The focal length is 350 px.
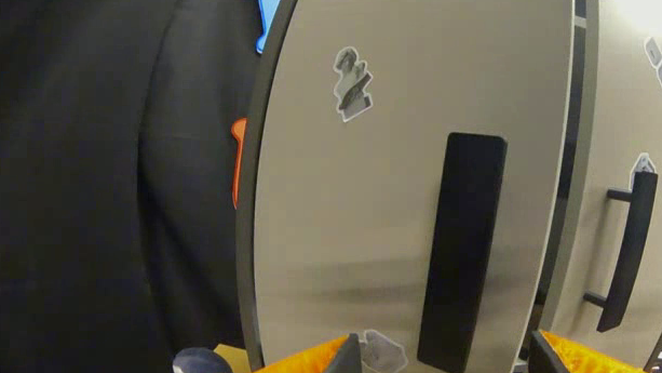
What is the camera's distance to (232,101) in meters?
0.89

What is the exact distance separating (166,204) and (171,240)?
0.11 meters

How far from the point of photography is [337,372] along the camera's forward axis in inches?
4.63

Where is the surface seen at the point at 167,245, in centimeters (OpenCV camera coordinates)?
(-47.9, 17.9, 89.1)

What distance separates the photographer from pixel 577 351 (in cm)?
9.5

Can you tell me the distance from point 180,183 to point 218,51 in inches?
16.05

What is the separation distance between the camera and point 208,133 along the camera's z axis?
88.7 centimetres

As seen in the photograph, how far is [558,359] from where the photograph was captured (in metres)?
0.09

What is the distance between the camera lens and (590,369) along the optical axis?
8.1 centimetres

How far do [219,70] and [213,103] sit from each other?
4.02 inches

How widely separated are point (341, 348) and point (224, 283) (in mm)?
862

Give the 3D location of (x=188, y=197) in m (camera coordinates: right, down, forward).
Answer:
(-0.397, 0.032, 0.888)

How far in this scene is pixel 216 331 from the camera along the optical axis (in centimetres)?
92.1

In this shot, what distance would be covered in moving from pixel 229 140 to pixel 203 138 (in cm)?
7.6

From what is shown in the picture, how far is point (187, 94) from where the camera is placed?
0.87 metres

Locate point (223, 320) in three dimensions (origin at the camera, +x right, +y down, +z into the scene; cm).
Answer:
(-34.9, 42.6, 91.8)

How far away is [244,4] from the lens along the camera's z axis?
87.5cm
